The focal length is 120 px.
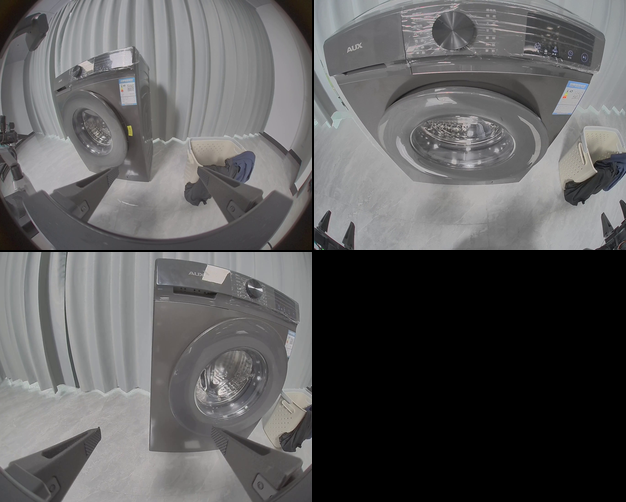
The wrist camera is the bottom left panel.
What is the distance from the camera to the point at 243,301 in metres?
0.257

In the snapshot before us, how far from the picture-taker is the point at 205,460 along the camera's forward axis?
1.865ft

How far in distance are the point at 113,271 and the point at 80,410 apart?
108.5 centimetres

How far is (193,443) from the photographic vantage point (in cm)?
55.6

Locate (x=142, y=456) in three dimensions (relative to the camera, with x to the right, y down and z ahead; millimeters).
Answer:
(-75, 442, 590)

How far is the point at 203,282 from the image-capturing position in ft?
0.799

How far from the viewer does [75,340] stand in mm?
822

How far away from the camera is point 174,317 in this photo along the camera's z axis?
0.300 meters

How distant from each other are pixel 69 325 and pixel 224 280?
1.027m

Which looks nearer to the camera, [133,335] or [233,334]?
[233,334]

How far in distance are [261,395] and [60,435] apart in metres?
1.124

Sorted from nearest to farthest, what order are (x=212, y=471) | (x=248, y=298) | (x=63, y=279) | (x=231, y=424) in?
1. (x=248, y=298)
2. (x=231, y=424)
3. (x=212, y=471)
4. (x=63, y=279)

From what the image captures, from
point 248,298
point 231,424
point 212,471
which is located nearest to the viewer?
point 248,298

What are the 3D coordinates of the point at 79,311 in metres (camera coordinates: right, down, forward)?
(-0.595, -0.506, 0.745)

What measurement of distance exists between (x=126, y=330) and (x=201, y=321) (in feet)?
2.197

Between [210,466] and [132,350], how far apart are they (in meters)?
0.943

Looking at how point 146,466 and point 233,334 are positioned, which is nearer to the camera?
point 233,334

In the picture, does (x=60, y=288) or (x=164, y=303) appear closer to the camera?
(x=164, y=303)

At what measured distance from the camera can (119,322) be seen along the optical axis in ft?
2.619

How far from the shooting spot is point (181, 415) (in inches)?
16.78

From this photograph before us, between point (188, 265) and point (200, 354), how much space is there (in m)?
0.251

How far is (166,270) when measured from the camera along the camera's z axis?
23.7cm

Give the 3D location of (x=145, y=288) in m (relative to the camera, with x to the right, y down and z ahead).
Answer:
(-0.069, -0.597, 0.683)
